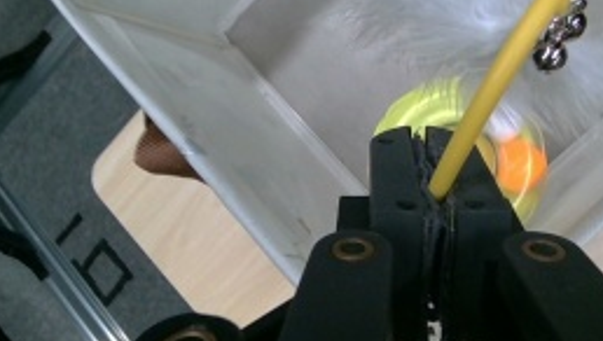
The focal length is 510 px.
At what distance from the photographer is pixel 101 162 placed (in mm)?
501

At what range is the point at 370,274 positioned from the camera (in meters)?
0.07

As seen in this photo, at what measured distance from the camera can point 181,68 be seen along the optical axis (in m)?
0.33

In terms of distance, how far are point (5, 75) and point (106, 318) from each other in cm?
62.3

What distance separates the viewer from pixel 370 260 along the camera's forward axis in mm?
72

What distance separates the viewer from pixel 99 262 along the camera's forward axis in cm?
128.5

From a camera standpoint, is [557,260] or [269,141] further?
[269,141]

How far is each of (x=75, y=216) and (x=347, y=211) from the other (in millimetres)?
1319

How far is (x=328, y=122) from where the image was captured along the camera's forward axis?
0.42 meters

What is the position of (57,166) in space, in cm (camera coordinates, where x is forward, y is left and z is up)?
(131.5, 57.9, 1.1)

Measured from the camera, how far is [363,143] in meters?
0.41

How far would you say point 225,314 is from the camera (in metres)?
0.46

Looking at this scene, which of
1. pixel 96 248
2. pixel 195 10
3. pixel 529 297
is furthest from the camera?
pixel 96 248

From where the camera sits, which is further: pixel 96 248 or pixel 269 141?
pixel 96 248

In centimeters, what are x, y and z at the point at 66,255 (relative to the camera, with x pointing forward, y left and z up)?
(131.7, 55.4, -20.2)

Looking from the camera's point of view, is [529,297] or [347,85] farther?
[347,85]

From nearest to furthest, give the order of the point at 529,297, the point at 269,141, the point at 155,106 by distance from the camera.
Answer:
the point at 529,297 → the point at 155,106 → the point at 269,141

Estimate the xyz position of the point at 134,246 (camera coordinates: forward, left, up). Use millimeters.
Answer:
(1248, 378, -173)

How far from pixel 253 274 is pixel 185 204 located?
0.09 metres

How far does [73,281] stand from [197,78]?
1.14m

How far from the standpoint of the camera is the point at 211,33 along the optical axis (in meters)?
0.43

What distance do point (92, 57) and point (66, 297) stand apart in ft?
1.90

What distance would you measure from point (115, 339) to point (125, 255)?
0.20m
